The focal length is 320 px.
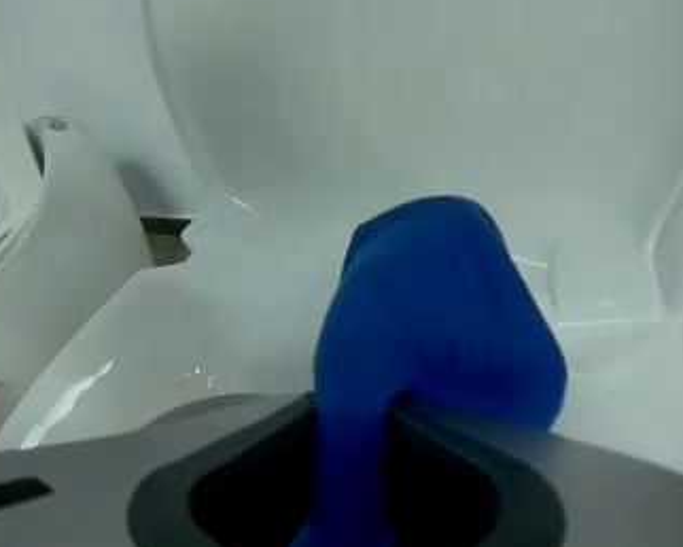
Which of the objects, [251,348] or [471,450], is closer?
[471,450]

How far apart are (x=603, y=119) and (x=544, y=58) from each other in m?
0.038

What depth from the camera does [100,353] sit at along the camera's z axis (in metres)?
0.190

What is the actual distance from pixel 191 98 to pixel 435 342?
0.809 ft

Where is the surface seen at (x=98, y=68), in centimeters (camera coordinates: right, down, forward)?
(-69.8, -56.0, 67.2)

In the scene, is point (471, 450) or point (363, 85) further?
point (363, 85)

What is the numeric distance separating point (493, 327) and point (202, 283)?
0.172 metres

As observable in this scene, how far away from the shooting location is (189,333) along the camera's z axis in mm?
191

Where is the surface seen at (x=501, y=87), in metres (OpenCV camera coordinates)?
(0.075, -0.085, 0.123)

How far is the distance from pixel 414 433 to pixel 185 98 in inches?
10.65

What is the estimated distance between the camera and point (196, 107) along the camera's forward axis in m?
0.220

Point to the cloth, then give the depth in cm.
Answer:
(427,329), 10.2 cm

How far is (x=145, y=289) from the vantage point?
0.684 ft

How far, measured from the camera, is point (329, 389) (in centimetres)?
9.7

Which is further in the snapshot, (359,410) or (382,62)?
(382,62)

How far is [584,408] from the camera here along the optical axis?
0.093 meters

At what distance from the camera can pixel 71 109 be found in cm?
85.7

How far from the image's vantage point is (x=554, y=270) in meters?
0.143
